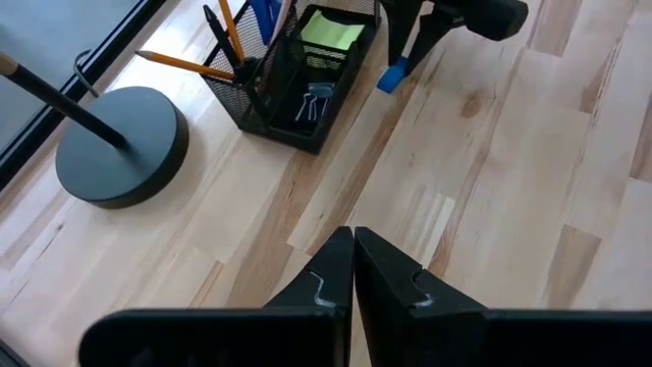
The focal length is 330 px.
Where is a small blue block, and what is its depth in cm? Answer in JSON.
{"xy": [392, 76], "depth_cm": 35.0}
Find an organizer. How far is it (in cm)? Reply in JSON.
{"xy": [297, 62], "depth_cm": 37.6}
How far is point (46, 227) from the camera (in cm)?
38.0
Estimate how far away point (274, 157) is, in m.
0.372
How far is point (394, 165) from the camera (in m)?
0.346
